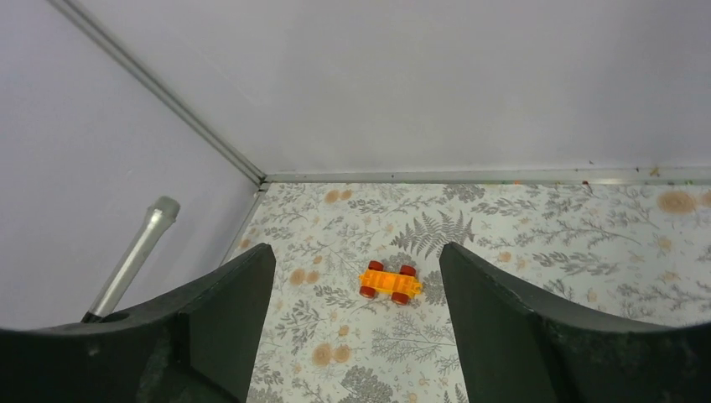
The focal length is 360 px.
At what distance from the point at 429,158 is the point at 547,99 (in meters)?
0.250

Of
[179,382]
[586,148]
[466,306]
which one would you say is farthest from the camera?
[586,148]

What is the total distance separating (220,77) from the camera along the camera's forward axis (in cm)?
72.9

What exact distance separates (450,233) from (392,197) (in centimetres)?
16.1

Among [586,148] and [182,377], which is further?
[586,148]

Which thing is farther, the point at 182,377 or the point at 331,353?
the point at 331,353

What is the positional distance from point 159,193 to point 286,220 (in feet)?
1.000

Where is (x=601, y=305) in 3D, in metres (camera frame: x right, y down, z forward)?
(0.316, 0.130, 0.468)

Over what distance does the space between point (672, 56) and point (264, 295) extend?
20.26 inches

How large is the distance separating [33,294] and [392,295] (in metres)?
0.678

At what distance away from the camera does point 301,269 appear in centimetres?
76.4

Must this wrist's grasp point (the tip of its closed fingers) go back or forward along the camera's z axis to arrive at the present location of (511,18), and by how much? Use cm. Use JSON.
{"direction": "forward", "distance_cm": 28.0}

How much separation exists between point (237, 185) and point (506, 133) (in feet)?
2.398

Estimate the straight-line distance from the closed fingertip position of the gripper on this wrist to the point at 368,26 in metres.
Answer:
0.451

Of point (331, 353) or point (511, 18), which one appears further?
point (331, 353)

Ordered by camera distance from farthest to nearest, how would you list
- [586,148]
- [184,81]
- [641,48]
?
[184,81] → [586,148] → [641,48]

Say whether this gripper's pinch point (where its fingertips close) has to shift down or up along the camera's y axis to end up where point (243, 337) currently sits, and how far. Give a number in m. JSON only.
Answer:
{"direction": "down", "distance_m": 0.022}

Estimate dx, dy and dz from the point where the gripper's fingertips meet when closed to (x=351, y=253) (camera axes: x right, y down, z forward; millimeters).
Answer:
(-13, 77, 570)

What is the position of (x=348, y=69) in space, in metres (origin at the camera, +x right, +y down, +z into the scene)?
(-0.017, -0.222, 0.591)

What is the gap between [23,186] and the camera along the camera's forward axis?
0.661 metres

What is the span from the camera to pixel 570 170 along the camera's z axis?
1.973ft

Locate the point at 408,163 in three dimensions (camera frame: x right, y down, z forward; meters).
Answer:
(0.104, -0.088, 0.757)

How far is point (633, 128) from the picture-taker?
19.79 inches

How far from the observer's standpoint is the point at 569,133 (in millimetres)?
545

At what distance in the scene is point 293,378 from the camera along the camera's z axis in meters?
0.627

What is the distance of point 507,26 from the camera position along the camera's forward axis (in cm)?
44.0

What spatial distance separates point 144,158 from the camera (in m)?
0.825
